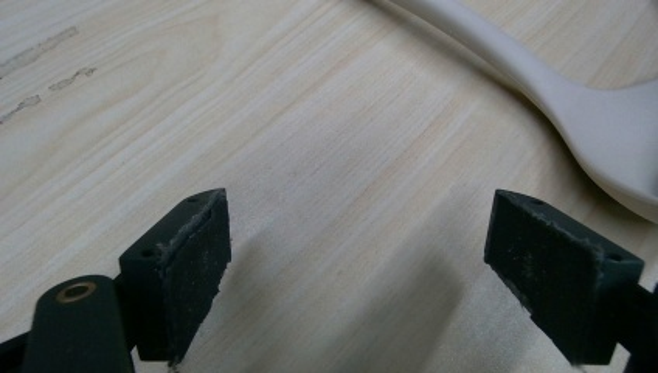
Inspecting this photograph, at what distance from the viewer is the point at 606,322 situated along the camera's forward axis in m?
0.062

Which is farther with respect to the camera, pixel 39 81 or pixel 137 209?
pixel 39 81

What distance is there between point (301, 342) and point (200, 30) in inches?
5.48

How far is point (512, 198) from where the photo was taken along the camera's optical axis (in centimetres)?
8.3

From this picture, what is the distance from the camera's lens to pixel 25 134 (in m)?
0.128

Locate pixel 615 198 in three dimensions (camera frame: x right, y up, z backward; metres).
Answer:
(0.103, -0.004, -0.121)

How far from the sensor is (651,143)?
0.135m

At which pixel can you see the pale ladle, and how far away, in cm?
(590,123), 13.9 cm

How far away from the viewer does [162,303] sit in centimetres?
6.2

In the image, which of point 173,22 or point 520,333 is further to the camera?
point 173,22

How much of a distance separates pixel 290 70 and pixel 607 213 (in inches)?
5.37

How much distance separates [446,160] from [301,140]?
57mm

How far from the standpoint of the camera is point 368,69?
14.8 centimetres

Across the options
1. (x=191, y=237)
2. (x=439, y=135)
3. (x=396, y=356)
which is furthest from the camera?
(x=439, y=135)

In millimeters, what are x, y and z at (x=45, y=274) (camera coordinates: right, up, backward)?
(-91, -28, -107)

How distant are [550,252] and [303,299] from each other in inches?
2.77

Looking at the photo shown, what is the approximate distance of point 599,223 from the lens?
4.86 inches

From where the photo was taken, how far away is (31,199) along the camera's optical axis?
0.117 m
